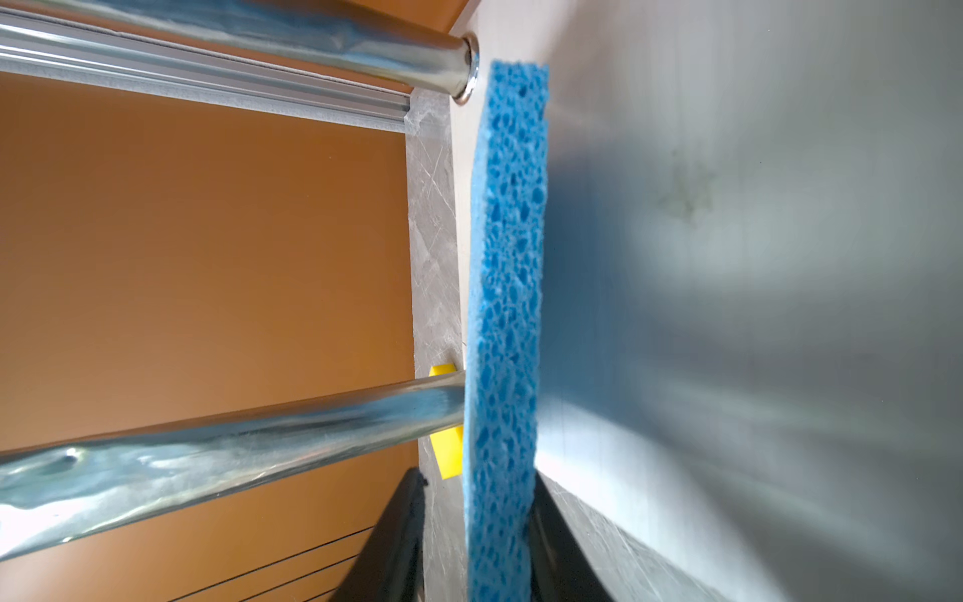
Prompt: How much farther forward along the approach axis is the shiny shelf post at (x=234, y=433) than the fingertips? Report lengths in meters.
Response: 0.028 m forward.

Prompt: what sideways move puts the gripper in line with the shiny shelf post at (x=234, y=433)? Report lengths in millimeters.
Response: Estimate: 85 mm to the left.

